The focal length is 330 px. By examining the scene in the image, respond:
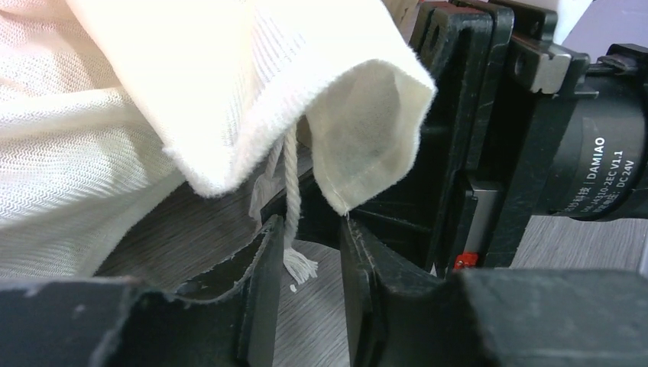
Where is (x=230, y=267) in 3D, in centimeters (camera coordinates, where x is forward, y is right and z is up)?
(8.8, -2.5, -2.2)

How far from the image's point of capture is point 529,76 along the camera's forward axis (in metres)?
0.083

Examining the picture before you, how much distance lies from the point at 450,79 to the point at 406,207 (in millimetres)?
55

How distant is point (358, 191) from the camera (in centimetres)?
12.7

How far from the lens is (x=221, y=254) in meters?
0.205

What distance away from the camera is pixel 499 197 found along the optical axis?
10.8 centimetres

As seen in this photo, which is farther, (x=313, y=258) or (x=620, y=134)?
(x=313, y=258)

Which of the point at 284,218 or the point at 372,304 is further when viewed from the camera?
the point at 284,218

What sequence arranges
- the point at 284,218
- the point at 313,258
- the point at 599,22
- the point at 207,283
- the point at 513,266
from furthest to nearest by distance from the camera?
the point at 599,22 → the point at 513,266 → the point at 313,258 → the point at 284,218 → the point at 207,283

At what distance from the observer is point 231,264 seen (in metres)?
0.091

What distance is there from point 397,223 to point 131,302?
0.113 metres

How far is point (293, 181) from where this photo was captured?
0.466ft

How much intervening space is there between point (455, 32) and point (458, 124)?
0.027 metres

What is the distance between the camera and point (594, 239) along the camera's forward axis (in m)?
0.334

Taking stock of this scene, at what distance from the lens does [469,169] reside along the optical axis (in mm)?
112

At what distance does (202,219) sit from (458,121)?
0.558 feet

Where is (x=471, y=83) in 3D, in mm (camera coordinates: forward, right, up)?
(97, 44, 30)
